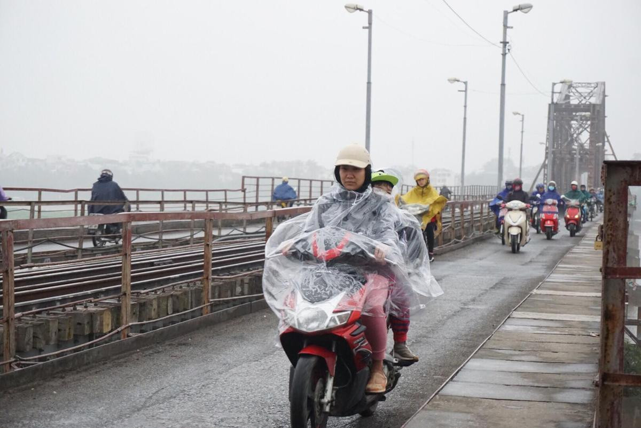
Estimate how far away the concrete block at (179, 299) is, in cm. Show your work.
Endpoints: (180, 289), (180, 312)
True size ≈ 23.7 cm
Size in pixels = 312 − 289 = 23 px
Focal length ≈ 900 px
Distance = focal length × true size / size in pixels = 900 × 23.7 / 23 = 927.4 cm
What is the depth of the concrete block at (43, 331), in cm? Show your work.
Endpoints: (45, 316), (45, 345)
True size ≈ 24.6 cm
Size in pixels = 345 − 316 = 29 px
Distance = focal length × true size / size in pixels = 900 × 24.6 / 29 = 763.4 cm
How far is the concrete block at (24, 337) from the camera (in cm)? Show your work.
Endpoints: (24, 323), (24, 352)
True size ≈ 23.4 cm
Size in pixels = 352 − 323 = 29 px
Distance = focal length × true size / size in pixels = 900 × 23.4 / 29 = 726.2 cm
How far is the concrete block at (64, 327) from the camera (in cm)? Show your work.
Endpoints: (65, 313), (66, 341)
True size ≈ 23.6 cm
Size in pixels = √((66 − 65)² + (341 − 313)²) = 28 px
Distance = focal length × true size / size in pixels = 900 × 23.6 / 28 = 758.6 cm
